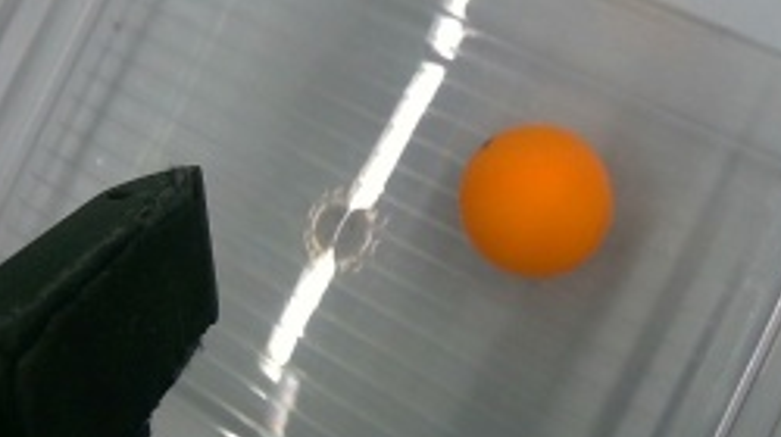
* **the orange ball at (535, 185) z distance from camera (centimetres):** 16.9
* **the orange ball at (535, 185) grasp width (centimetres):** 3.9
